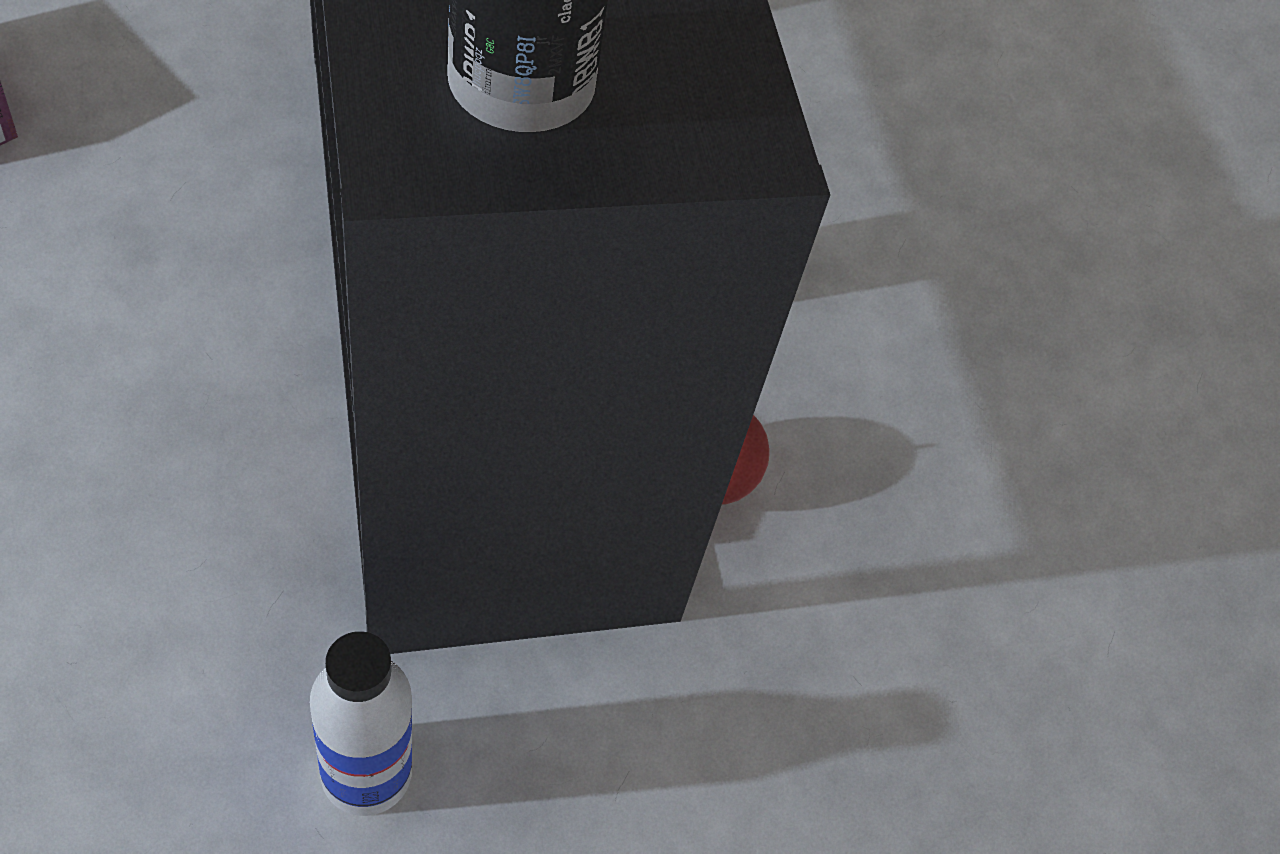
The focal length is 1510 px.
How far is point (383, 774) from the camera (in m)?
0.765
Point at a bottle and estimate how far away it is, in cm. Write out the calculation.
Pixel: (362, 725)
Edges: (312, 723), (411, 723)
Size in pixels = 411 - 312 = 99 px
True size ~ 4.7 cm
Depth = focal length * true size / size in pixels = 1510 * 4.7 / 99 = 71.7 cm
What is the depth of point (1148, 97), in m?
1.194
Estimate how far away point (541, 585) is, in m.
0.821
